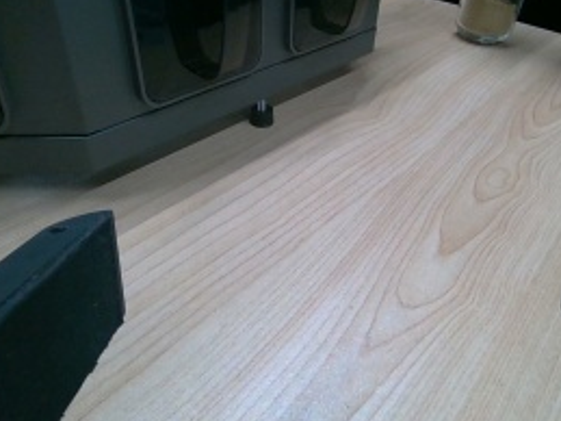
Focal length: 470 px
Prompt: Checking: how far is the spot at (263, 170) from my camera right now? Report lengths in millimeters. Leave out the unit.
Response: 273

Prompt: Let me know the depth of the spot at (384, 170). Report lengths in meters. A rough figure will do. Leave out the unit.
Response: 0.28

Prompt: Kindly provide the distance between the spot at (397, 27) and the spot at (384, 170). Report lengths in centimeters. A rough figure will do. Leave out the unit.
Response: 30

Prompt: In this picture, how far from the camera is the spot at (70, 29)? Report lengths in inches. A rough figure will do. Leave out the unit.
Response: 8

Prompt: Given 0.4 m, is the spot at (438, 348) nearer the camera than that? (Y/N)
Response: Y

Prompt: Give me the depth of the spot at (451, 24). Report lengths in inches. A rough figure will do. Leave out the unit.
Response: 21

